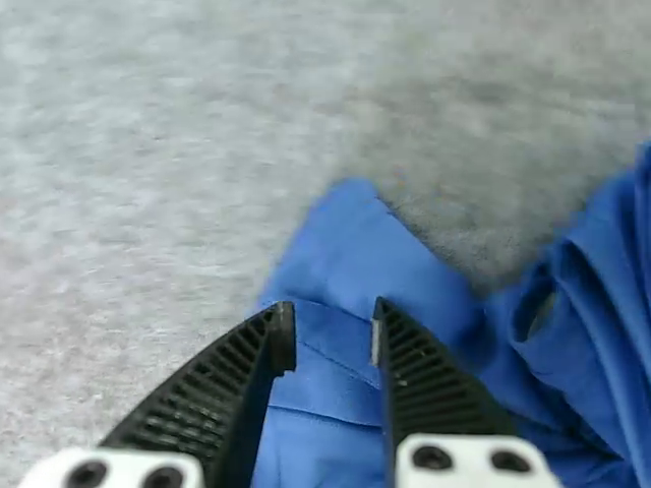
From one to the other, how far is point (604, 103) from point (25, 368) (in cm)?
23.3

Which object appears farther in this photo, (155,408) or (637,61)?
(637,61)

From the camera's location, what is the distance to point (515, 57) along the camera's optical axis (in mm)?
151

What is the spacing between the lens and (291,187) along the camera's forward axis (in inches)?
6.35

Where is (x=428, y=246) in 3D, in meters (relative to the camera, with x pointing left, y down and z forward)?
(-0.042, 0.002, 0.170)

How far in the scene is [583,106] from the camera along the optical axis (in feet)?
0.513

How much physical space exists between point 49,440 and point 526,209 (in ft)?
0.691

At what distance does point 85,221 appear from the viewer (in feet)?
0.533

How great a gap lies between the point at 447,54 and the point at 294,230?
77 mm

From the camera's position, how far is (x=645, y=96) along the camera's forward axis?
156mm

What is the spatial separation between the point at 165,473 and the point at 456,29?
145mm

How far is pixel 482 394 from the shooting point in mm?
91

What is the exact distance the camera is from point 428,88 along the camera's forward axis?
0.502ft

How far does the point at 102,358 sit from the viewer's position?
0.181 meters

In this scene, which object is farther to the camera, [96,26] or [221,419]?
[96,26]

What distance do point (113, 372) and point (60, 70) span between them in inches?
4.40

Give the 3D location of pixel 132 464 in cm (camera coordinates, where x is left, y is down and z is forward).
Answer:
(2.8, 3.5, 7.2)

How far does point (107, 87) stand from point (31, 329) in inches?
3.78

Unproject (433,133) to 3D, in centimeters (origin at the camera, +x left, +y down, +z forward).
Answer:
(-4.0, -3.6, 15.7)

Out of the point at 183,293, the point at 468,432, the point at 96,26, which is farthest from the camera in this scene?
the point at 183,293

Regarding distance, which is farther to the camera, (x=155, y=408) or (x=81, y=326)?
(x=81, y=326)

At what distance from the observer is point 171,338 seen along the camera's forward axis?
0.179 meters

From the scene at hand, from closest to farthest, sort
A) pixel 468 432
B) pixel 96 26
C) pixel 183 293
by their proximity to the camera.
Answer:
pixel 468 432, pixel 96 26, pixel 183 293
